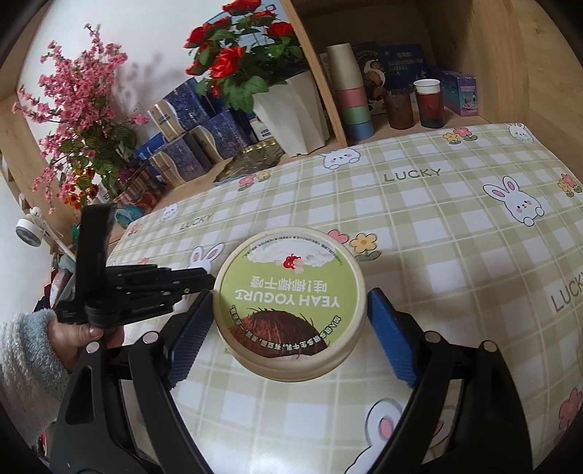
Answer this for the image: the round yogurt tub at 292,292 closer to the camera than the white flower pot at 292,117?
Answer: Yes.
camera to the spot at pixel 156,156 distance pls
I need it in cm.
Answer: 71.2 centimetres.
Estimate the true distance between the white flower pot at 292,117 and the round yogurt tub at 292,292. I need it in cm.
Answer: 43.6 centimetres.
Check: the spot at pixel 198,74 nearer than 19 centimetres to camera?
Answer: No.
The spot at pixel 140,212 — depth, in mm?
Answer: 711 millimetres.
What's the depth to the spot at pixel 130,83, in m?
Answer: 0.650 metres.
